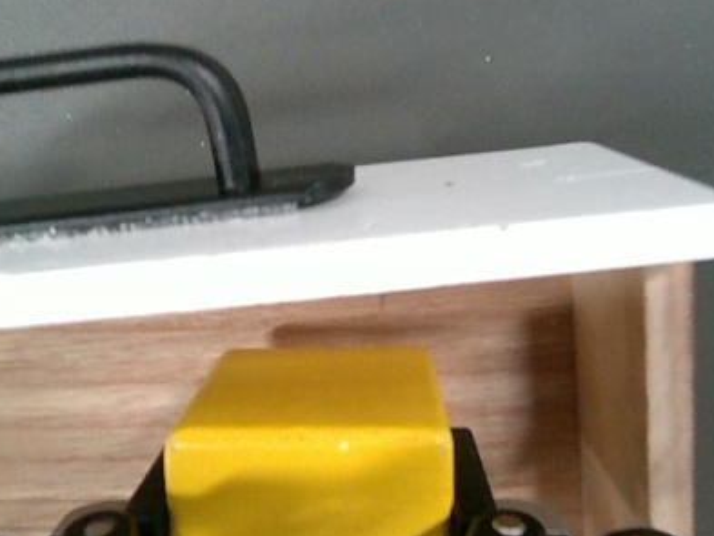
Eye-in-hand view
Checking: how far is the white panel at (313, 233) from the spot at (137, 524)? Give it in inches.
A string stretched from the white panel at (313, 233) to the spot at (137, 524) would measure 2.3 in.
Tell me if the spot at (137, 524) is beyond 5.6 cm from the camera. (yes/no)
Yes.
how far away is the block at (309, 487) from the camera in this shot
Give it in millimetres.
From the viewpoint of this photo, the block at (309, 487) is 121 mm away.
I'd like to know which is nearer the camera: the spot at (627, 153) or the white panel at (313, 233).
For the spot at (627, 153) versus the white panel at (313, 233), closer to the camera is the white panel at (313, 233).
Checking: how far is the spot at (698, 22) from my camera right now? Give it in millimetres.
The range from the camera to the spot at (698, 22) is 279 mm.
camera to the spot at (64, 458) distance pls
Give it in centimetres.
Relative to the camera, the spot at (64, 458) sits at a depth of 19.8 cm.
